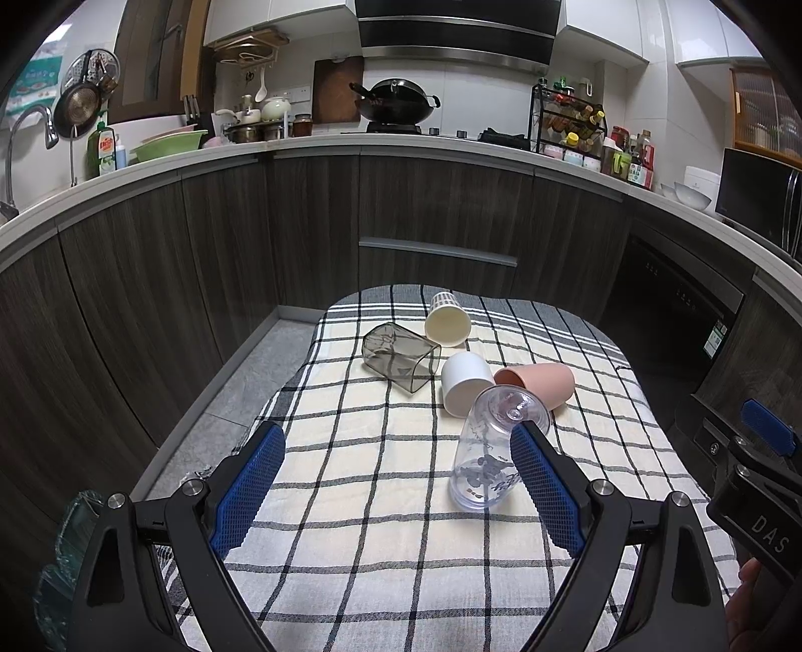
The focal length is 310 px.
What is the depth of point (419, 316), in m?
0.58
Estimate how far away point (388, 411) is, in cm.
38.5
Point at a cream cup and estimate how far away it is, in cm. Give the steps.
Location: (446, 321)
Endpoints: (428, 313), (471, 327)
Size in the image = sqrt((471 - 428)**2 + (327 - 313)**2) = 45 px
True size ~ 7.3 cm
Distance = focal length * true size / size in the image = 310 * 7.3 / 45 = 50.3 cm
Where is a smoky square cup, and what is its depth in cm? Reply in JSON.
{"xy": [399, 356], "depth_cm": 39.6}
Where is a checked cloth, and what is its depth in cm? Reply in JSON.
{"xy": [381, 477], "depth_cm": 30.6}
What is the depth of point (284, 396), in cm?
39.1
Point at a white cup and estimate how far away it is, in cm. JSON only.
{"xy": [466, 384], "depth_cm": 35.1}
